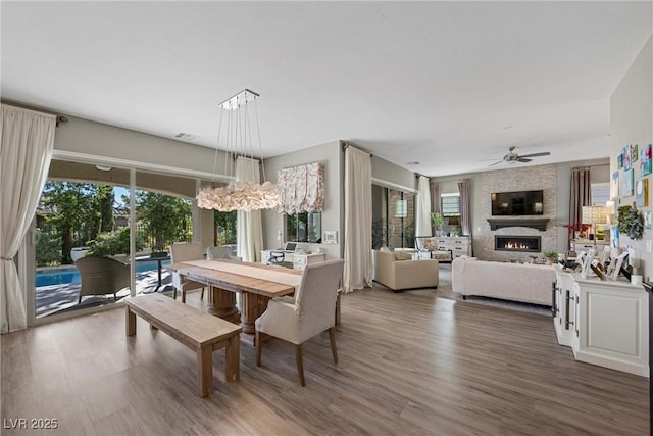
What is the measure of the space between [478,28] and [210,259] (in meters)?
4.32

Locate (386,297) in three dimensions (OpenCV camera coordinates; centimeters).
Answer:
(105, 141, 466)

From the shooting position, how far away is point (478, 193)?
27.4 ft

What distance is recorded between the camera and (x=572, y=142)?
16.9ft

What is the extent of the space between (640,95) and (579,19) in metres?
1.12

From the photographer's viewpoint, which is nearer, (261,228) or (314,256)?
(314,256)

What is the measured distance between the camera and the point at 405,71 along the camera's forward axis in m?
2.67

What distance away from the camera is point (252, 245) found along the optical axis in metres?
5.87

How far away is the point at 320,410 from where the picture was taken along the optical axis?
6.17 ft

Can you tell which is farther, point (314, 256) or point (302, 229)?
point (302, 229)

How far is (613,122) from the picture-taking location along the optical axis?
3.11 m

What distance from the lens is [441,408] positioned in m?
1.90

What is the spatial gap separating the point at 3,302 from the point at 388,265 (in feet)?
17.9

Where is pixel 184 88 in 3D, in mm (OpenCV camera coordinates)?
(-1601, -1457, 2963)

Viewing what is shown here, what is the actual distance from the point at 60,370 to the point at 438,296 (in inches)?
195

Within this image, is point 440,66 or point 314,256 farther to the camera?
point 314,256

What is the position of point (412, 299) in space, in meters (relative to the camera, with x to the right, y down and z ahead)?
(1.48, 1.40, 4.52)

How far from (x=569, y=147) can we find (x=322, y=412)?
22.6 feet

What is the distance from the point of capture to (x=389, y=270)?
201 inches

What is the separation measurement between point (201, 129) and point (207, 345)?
11.4ft

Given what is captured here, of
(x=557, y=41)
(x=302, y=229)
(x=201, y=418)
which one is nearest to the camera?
(x=201, y=418)

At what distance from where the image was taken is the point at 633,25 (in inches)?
79.7

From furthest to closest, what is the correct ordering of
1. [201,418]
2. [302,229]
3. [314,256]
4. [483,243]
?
1. [483,243]
2. [302,229]
3. [314,256]
4. [201,418]
